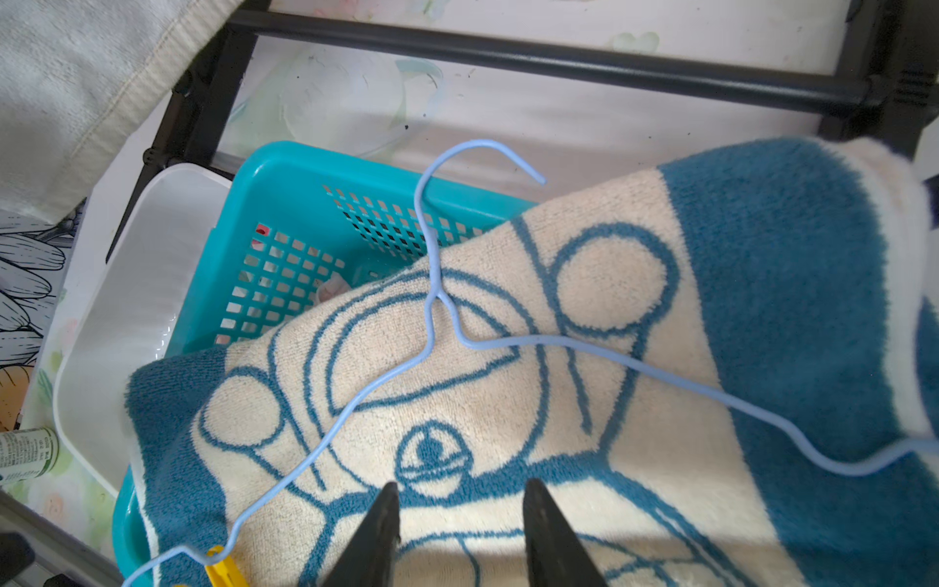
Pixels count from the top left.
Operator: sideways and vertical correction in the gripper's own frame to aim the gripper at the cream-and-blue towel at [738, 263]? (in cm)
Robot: right 9.5 cm, then up 5.0 cm
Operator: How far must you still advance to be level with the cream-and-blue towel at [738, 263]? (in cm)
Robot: about 4.6 cm
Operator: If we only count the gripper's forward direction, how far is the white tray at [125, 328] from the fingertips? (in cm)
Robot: about 20.1 cm
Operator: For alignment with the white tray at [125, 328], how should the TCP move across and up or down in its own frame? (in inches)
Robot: left 12.5 in, then down 2.6 in
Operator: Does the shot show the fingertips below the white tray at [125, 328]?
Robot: yes
